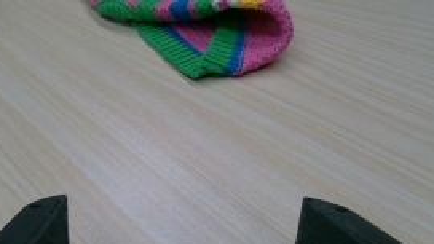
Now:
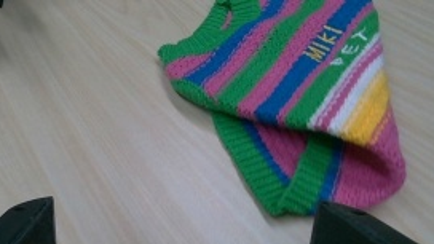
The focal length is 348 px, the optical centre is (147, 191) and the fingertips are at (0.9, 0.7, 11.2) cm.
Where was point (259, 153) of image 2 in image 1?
[178, 43]
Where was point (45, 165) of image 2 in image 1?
out of view
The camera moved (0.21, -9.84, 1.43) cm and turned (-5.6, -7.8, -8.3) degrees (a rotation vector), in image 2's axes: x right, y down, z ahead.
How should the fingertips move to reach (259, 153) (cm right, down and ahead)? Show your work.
In image 1: (178, 43)
Lens distortion: small
Without the rotation = (178, 43) rotated by (5.6, 7.8, 8.3) degrees = (255, 7)
Disparity in y = 7 - 153 = -146 px
Pixels from centre = 7 - 191 = -184 px
Depth = (focal length * move down - pixels from centre * move ahead) / disparity = (348 * (-9.84) - (-184) * 1.43) / (-146) = (-3424.32 - (-263.12)) / (-146) = -3161.2 / (-146) = 21.7 cm
Right of the camera = (x - centre x) * depth / focal length = (259 - 147) * 21.7 / 348 = 7.0 cm
Down from the camera = (y - centre y) * depth / focal length = (153 - 191) * 21.7 / 348 = -2.4 cm
Offset = (right, down, depth) - fingertips = (7.0, -2.4, 21.7) - (0.9, 0.7, 11.2) = (6.1, -3.1, 10.5) cm
Between the fingers? no
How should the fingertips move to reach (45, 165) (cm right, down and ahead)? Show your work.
In image 1: out of view, so can't triangulate
Estimated depth ≈ 22.8 cm
Right of the camera = (x - centre x) * depth / focal length = (45 - 147) * 22.8 / 348 = -6.7 cm
Down from the camera = (y - centre y) * depth / focal length = (165 - 191) * 22.8 / 348 = -1.7 cm
Offset = (right, down, depth) - fingertips = (-6.7, -1.7, 22.8) - (0.9, 0.7, 11.2) = (-7.6, -2.4, 11.6) cm
Between the fingers? no
